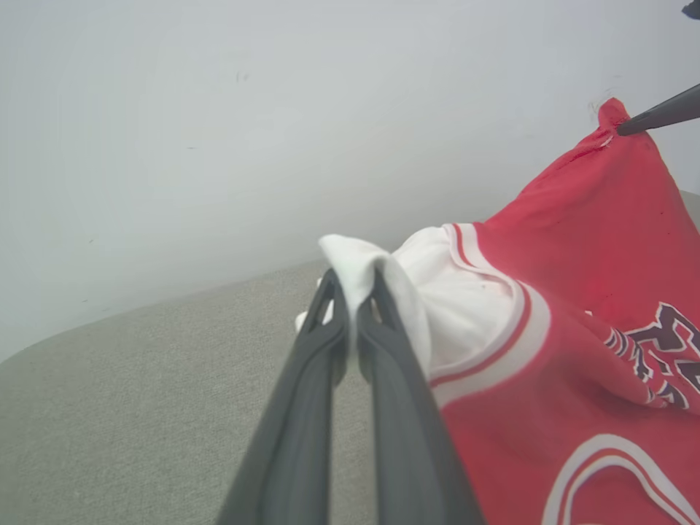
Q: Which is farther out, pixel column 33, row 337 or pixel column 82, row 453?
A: pixel column 33, row 337
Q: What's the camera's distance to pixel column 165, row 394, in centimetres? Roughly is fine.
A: 34
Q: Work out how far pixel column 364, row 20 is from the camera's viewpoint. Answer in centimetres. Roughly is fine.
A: 54
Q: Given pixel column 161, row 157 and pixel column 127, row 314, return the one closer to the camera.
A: pixel column 127, row 314
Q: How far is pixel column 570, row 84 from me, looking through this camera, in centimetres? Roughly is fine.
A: 67
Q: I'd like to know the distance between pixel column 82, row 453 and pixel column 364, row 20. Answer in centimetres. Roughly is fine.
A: 64
